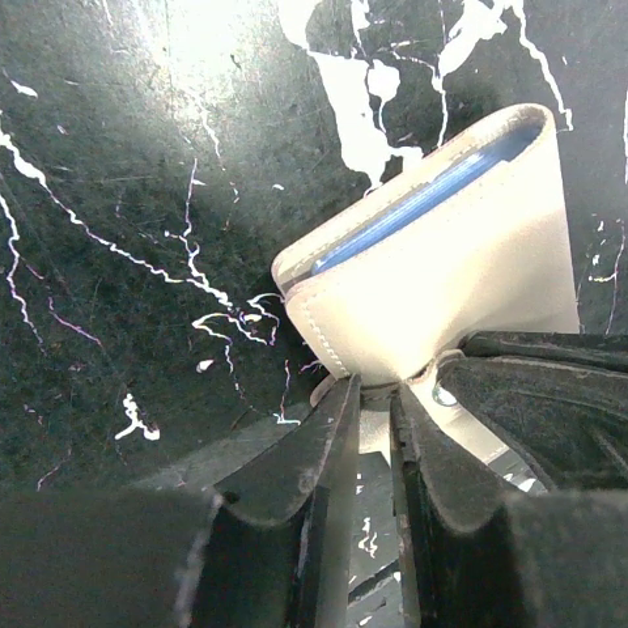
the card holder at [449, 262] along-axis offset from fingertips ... 12 mm
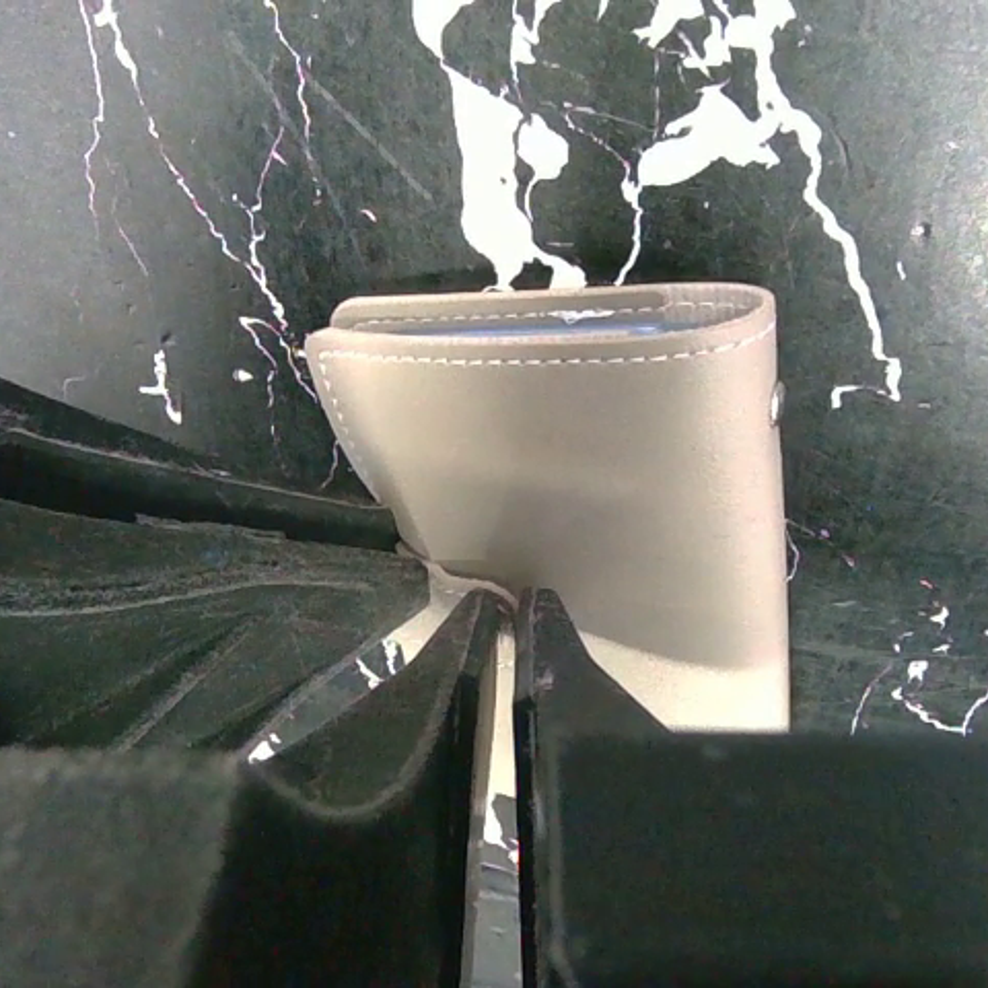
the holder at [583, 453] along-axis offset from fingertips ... 9 mm
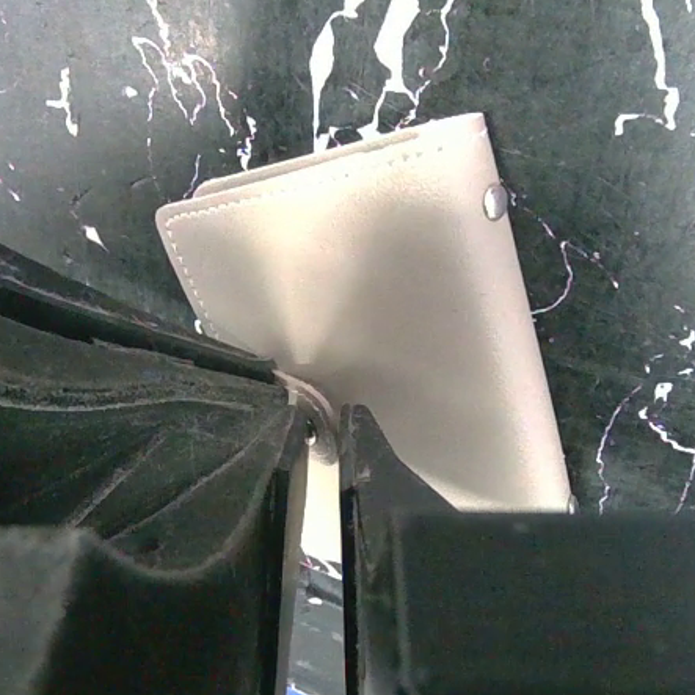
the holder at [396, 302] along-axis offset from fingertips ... 11 mm
